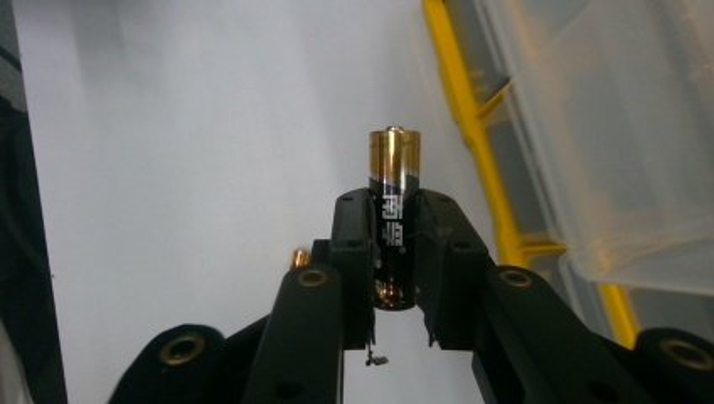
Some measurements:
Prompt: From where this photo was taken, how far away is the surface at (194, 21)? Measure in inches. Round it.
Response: Close to 13in.

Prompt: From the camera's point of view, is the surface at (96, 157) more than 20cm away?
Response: yep

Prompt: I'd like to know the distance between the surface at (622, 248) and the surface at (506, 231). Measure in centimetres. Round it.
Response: Straight line: 11cm.

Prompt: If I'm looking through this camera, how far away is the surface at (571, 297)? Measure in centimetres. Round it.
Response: Approximately 24cm.

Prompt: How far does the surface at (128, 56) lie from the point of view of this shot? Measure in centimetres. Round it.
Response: 33cm, roughly.

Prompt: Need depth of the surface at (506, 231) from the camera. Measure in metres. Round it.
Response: Close to 0.31m.

